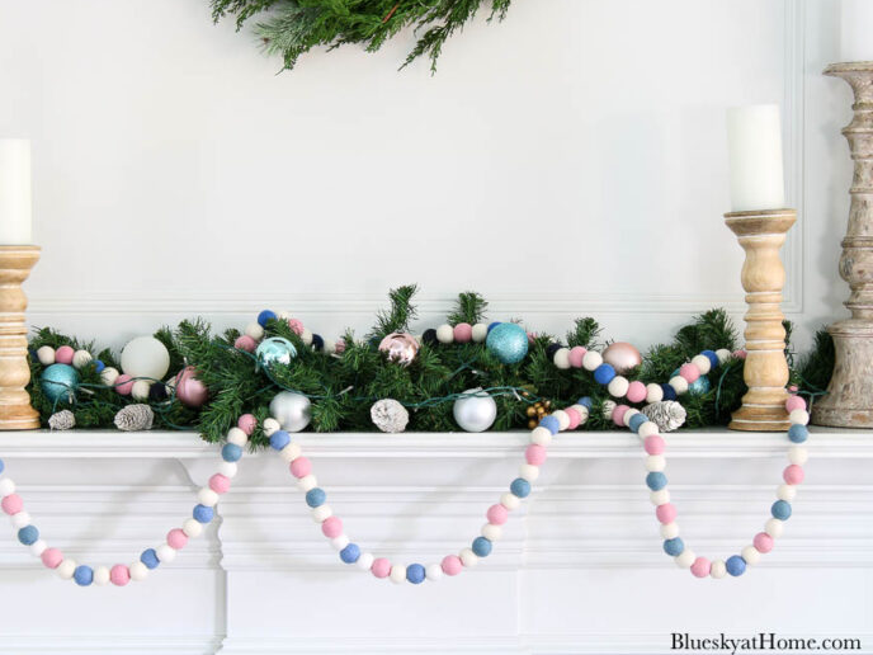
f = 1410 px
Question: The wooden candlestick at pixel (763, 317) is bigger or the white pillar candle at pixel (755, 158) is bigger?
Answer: Size-wise, of the wooden candlestick at pixel (763, 317) and the white pillar candle at pixel (755, 158), the bigger one is the wooden candlestick.

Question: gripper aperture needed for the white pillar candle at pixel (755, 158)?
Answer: A grasp on the white pillar candle at pixel (755, 158) requires a jaw opening of about 0.07 metres.

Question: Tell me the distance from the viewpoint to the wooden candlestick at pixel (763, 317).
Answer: From the viewpoint of this photo, the wooden candlestick at pixel (763, 317) is 1.96 metres away.

